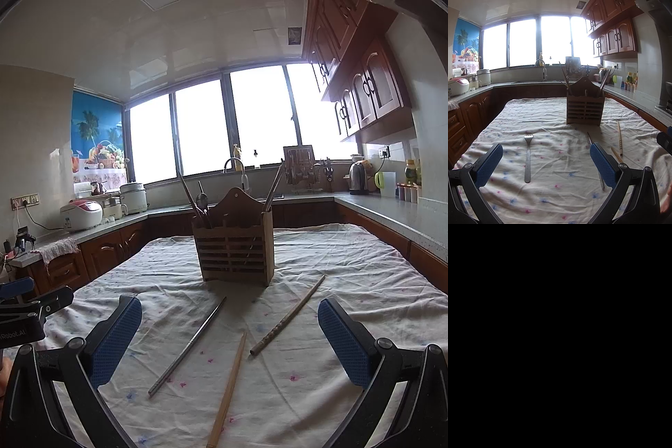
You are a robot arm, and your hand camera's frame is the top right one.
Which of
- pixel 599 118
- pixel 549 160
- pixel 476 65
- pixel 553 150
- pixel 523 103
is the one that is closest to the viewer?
pixel 549 160

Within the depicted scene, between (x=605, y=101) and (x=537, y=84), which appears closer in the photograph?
(x=605, y=101)

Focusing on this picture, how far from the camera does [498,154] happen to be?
0.285 feet

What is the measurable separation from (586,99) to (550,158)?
0.791 feet

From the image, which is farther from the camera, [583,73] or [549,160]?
[583,73]

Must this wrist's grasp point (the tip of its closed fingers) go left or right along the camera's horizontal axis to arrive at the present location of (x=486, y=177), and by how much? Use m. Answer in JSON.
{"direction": "left", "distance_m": 0.039}

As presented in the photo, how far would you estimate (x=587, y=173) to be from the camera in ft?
0.674

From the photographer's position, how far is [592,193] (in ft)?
0.505

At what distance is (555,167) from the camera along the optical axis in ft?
0.719

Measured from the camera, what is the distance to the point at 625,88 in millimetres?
1128

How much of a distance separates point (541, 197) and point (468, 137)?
42.65 inches

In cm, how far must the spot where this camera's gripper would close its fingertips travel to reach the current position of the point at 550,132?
23.7

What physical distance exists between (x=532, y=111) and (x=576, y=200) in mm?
460

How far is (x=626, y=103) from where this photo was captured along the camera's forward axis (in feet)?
2.390

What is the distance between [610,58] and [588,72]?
0.523 metres

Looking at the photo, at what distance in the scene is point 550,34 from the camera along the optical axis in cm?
175.4

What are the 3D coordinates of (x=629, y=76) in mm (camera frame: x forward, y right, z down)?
(1168, 961, -477)

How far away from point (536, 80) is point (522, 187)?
1.839 metres

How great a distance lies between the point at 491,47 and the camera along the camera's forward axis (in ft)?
5.423

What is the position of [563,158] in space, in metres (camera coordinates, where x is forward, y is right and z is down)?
(0.248, 0.011, 0.116)

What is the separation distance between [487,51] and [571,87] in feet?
7.821

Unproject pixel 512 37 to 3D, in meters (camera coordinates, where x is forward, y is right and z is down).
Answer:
(1.671, -0.926, -1.588)

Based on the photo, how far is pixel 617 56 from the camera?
49.32 inches

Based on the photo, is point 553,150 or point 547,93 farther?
point 547,93

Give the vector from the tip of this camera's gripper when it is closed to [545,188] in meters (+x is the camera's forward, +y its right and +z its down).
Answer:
(0.036, -0.004, 0.111)

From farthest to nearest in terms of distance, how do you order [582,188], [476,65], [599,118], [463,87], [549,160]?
[476,65]
[463,87]
[599,118]
[549,160]
[582,188]

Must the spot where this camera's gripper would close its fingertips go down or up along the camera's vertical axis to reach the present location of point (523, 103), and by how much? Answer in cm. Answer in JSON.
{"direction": "up", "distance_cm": 9.1}
